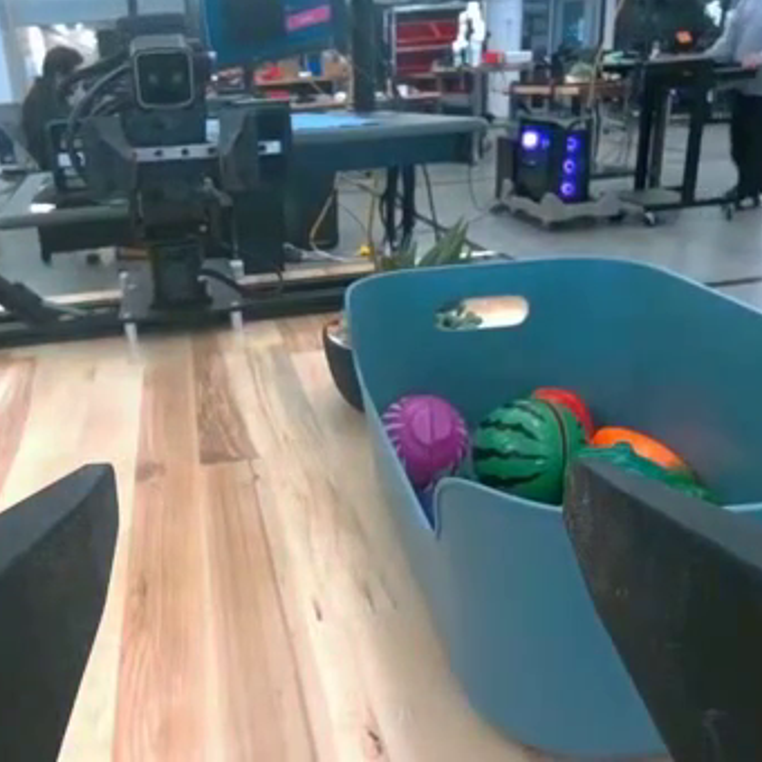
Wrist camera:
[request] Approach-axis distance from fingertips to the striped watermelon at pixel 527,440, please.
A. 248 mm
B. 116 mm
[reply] A. 248 mm
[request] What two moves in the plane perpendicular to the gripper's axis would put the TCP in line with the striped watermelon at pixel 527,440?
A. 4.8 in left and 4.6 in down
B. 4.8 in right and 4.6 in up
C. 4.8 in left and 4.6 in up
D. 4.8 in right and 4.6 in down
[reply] D. 4.8 in right and 4.6 in down
